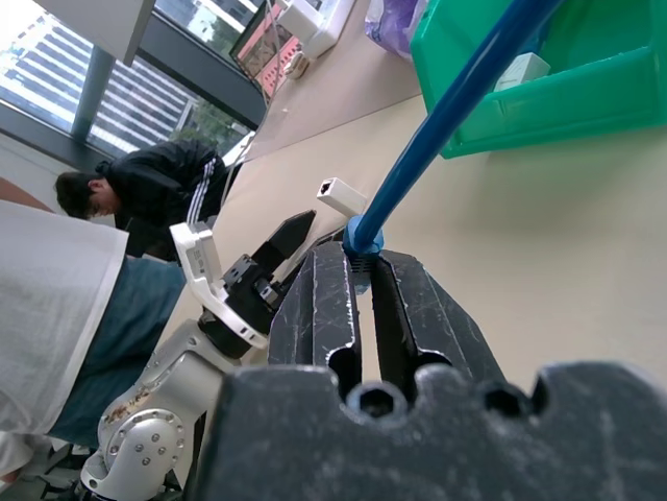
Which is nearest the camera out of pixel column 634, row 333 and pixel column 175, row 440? Pixel column 634, row 333, I think.
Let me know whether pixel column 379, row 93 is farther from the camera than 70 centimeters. no
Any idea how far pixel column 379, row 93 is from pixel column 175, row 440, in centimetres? Looks like 35.3 centimeters.
